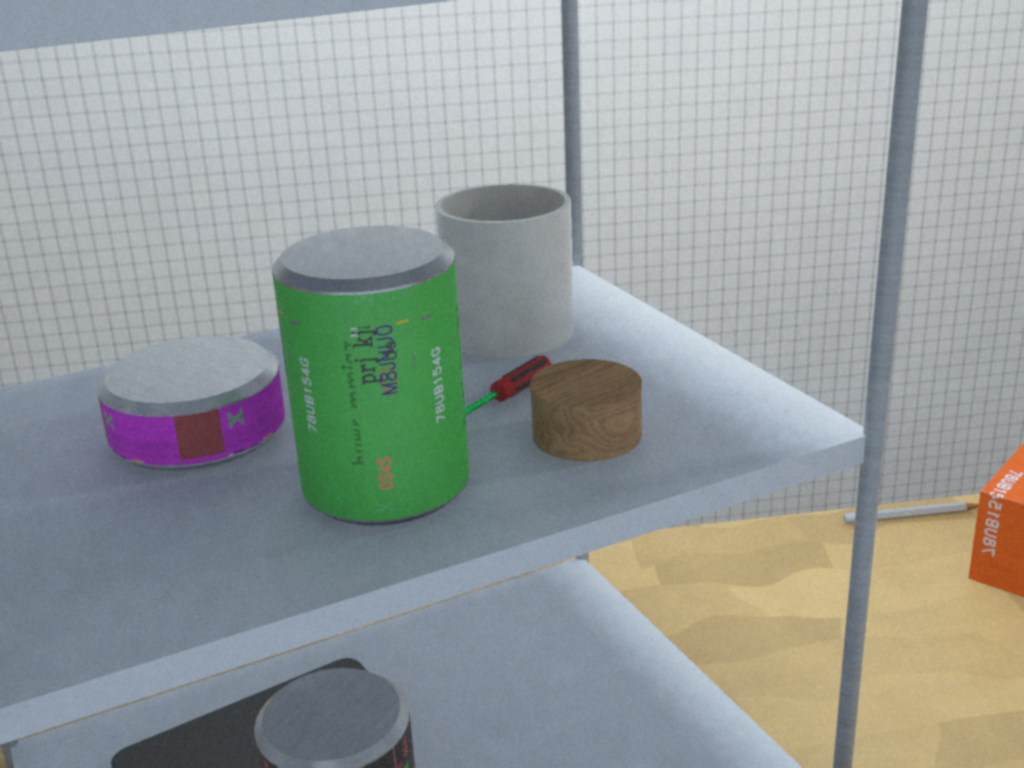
measured depth of the cylinder at (586,409): 21.1 inches
range the can at (374,372) to the mug at (510,267): 7.1 inches
camera range to the screwdriver at (512,382): 23.8 inches
